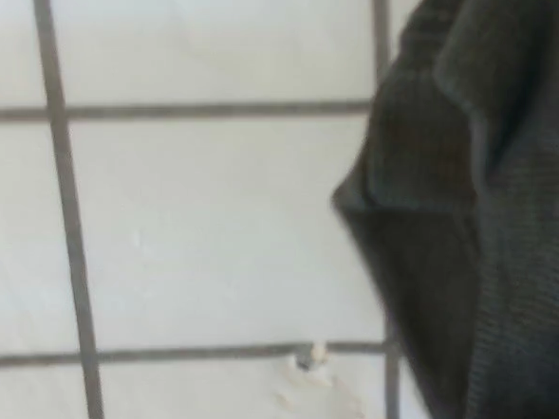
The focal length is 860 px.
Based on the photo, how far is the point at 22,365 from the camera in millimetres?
140

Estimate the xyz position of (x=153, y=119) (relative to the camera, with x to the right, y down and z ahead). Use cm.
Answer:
(-1.8, -1.3, 12.9)

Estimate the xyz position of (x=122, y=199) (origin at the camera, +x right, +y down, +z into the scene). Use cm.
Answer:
(-2.3, -0.1, 13.2)

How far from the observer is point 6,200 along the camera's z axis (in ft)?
0.437

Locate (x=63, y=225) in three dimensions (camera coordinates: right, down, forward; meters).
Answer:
(-0.032, 0.002, 0.134)

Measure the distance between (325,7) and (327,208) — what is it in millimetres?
30

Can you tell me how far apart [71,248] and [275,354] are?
0.115 feet

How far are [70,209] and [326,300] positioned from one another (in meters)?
0.041

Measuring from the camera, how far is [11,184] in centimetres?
13.2

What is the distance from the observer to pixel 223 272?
0.135 metres

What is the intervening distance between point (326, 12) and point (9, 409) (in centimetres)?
7.9

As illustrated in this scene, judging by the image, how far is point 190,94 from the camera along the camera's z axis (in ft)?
0.420

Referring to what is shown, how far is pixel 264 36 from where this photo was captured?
12.6 cm

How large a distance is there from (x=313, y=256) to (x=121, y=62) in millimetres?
40

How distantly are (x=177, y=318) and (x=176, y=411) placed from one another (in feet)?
0.053

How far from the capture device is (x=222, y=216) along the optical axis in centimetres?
13.2

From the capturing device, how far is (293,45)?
0.412ft

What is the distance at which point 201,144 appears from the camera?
0.426ft
